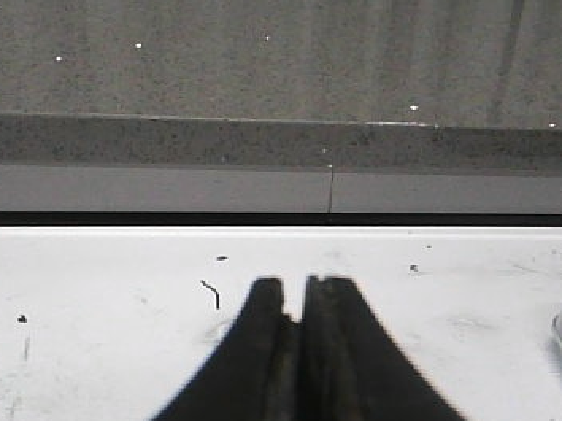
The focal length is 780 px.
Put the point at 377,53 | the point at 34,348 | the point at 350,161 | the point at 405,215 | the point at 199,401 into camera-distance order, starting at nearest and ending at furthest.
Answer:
the point at 199,401, the point at 34,348, the point at 350,161, the point at 405,215, the point at 377,53

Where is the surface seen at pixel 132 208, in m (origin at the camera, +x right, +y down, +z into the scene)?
(-0.117, -0.002, 0.619)

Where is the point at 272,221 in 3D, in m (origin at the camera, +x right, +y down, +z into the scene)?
(-0.007, 0.009, 0.637)

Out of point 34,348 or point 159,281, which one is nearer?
point 34,348

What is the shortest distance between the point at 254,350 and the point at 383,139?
0.509 m

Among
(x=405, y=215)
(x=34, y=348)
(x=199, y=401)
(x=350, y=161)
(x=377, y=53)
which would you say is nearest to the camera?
(x=199, y=401)

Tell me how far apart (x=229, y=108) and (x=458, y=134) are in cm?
17.8

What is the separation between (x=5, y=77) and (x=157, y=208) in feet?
0.525

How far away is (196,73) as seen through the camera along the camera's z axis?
0.653m

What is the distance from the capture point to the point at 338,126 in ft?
1.929

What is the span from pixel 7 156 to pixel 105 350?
6.98 inches

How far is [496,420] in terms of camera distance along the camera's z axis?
0.468m

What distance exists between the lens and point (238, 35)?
2.431 feet

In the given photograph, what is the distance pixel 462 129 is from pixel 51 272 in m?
0.323

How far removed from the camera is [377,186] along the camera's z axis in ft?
2.042

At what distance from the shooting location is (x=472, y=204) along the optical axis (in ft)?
2.100

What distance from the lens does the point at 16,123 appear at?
0.571 metres

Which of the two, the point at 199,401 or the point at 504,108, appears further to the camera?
the point at 504,108

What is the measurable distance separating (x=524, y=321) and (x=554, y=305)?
0.032 meters

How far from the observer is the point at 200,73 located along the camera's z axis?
654 mm

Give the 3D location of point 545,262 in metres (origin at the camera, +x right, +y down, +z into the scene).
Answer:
(0.208, 0.041, 0.612)

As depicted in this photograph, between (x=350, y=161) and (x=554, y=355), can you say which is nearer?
(x=554, y=355)

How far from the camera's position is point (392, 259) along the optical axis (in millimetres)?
606
